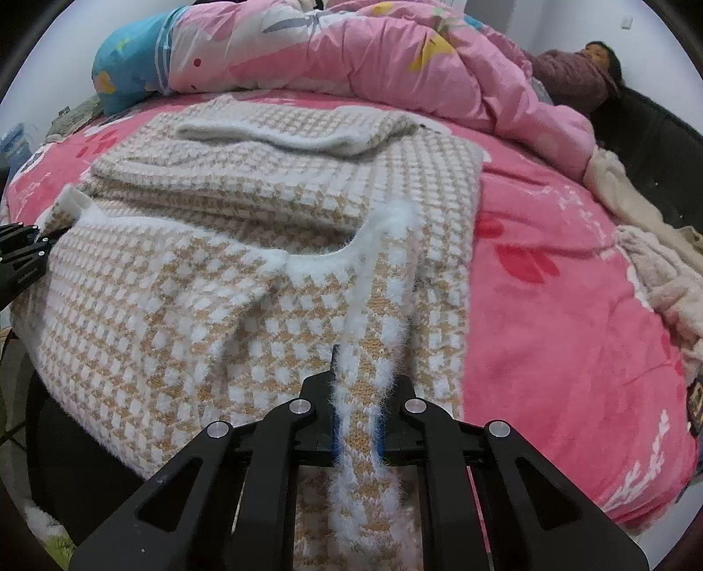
How far is pixel [458, 161] located from pixel [480, 73]? [millimeters]
331
Need depth of pixel [458, 161] from the camera. [millimeters]
239
Can you tell how far pixel [480, 381] is from the camera? [millimeters]
166
How big is the depth gap between pixel [414, 63] and pixel [511, 196]? [millimeters]
64
Is pixel [411, 88] more than 200 millimetres from where the picture was taken? Write 1 for yes and 0 for no.
1
In this picture, how far from the camera is pixel [483, 135]? [millimeters]
421
How far does the camera sit from pixel [480, 73]? [millimeters]
353
